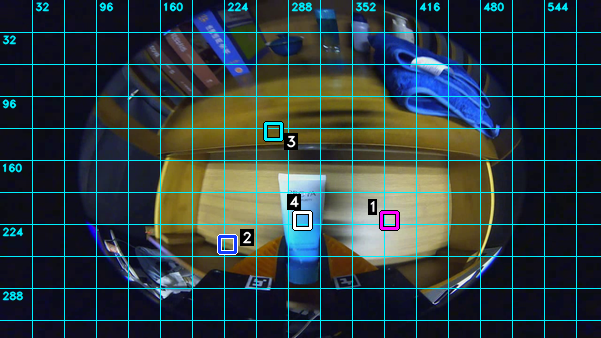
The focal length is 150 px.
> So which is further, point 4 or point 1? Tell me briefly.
From the camera's viewpoint, the farther of point 4 and point 1 is point 1.
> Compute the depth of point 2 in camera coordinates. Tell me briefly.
The estimated depth of point 2 from the camera is 23.2 centimeters.
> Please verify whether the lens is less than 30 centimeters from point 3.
Yes
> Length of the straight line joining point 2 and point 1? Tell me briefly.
Straight-line distance, point 2 to point 1: 28.2 centimeters.
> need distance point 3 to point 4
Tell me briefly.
The distance separating point 3 and point 4 is roughly 9.5 centimeters.
